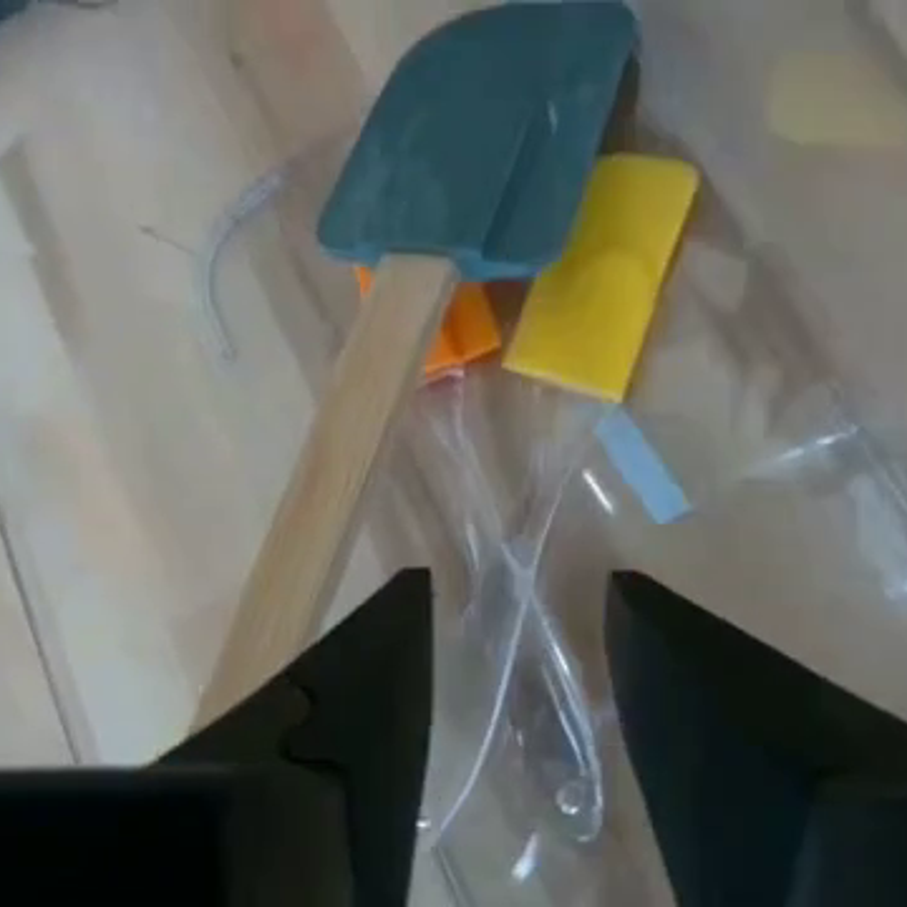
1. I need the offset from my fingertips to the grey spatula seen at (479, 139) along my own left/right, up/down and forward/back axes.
left 0.3 centimeters, up 6.1 centimeters, forward 10.4 centimeters
